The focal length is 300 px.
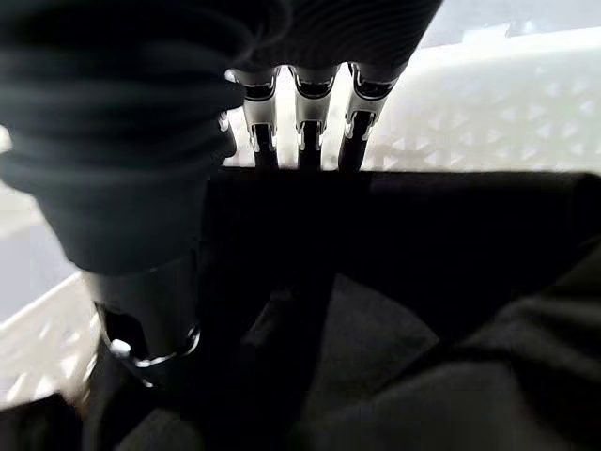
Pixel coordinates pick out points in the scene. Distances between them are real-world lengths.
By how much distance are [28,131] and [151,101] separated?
0.055ft

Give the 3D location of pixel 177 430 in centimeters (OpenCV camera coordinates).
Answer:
(-2.6, 4.6, 7.1)

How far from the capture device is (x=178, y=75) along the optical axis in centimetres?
4.1

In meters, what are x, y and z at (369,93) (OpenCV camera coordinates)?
(0.026, -0.046, 0.094)

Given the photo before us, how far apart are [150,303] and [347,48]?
0.211 ft

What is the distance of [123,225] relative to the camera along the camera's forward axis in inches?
1.91

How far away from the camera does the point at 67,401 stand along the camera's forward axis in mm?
88

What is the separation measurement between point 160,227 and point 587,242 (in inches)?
4.56

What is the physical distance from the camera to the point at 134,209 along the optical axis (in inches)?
1.86

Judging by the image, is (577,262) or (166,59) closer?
(166,59)

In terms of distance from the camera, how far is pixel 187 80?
4.2 centimetres

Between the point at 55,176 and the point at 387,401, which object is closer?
the point at 55,176

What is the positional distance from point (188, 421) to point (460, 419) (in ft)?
0.20

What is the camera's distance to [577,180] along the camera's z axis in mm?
96

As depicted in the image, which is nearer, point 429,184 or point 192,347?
point 192,347

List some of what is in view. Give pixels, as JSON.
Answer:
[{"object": "black laundry", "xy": [394, 311]}]

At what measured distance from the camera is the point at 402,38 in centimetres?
6.0

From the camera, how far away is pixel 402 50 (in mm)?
64
